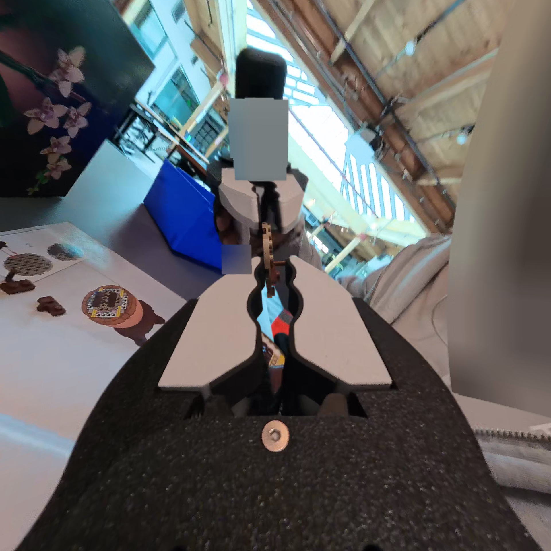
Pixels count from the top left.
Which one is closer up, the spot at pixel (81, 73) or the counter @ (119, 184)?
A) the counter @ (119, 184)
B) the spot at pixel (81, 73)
B
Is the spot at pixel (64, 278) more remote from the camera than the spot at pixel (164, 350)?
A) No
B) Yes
B
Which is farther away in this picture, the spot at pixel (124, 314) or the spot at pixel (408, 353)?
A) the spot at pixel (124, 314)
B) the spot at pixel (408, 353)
A
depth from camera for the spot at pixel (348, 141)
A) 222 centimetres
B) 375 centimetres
B
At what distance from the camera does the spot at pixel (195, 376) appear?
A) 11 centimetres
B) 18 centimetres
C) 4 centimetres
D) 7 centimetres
D
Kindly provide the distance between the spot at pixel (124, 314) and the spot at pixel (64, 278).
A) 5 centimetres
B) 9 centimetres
A
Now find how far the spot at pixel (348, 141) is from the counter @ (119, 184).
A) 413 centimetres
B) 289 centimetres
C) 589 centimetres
A
